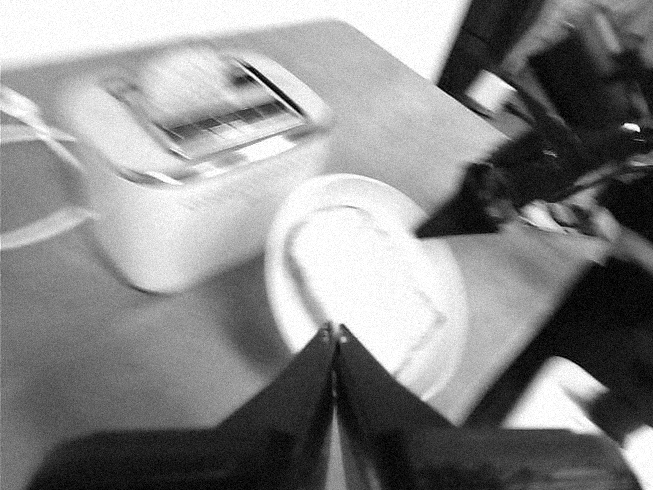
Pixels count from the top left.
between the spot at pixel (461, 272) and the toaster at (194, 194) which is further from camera the spot at pixel (461, 272)
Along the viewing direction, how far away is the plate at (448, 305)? about 41.2 cm
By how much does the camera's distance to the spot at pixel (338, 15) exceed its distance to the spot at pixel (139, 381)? about 71.8 cm
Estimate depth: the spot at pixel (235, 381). about 47.6 cm
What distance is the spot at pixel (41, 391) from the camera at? about 42.6 cm
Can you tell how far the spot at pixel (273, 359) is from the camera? about 50.2 cm
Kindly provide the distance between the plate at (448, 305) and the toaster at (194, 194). about 24.8 cm
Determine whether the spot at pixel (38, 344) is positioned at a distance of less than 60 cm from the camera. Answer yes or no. yes
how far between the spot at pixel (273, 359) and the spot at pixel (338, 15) about 97.4 cm
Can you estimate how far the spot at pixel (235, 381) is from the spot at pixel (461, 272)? about 36.1 cm
